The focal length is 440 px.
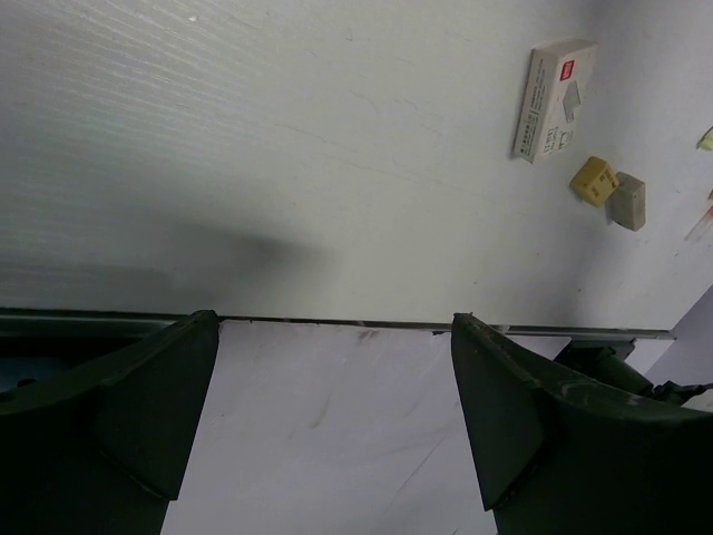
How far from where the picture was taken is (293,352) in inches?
9.73

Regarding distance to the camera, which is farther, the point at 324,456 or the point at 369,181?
the point at 324,456

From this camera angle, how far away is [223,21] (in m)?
0.138

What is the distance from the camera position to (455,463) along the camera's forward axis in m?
0.512

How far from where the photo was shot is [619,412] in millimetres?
64

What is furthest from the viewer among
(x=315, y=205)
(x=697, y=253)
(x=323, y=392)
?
(x=697, y=253)

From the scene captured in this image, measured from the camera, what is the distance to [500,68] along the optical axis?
0.204 meters

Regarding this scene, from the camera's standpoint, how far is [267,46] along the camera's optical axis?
0.149m

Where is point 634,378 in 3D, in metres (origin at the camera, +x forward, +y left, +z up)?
(0.482, -0.319, -0.119)

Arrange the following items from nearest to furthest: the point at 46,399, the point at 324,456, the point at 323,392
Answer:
the point at 46,399
the point at 323,392
the point at 324,456

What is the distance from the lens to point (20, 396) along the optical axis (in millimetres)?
76

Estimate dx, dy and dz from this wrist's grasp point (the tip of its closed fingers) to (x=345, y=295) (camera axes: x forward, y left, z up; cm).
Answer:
(9.5, -0.4, 0.3)

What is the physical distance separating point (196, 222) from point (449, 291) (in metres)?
0.178

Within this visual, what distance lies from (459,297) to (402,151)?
135mm

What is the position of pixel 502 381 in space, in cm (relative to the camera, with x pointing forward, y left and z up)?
(9.8, -3.5, -2.5)

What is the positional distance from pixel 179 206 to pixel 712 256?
2.142ft

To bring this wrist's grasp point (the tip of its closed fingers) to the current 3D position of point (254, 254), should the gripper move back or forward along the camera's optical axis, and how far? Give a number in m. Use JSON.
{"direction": "forward", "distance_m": 0.048}

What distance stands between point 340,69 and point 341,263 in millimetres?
95

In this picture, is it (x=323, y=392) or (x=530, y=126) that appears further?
(x=323, y=392)

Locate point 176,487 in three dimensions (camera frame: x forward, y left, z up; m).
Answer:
(0.117, 0.046, -0.058)

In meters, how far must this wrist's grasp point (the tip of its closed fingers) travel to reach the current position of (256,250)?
0.064

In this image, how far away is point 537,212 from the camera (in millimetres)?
291

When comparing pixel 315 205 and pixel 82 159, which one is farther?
pixel 315 205

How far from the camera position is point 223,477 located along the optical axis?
0.939 feet

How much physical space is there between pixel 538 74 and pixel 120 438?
0.225m

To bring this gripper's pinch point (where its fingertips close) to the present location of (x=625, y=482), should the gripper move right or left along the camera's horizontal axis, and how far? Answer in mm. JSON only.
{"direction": "right", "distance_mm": 42}

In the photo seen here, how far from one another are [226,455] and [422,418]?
18.1 cm
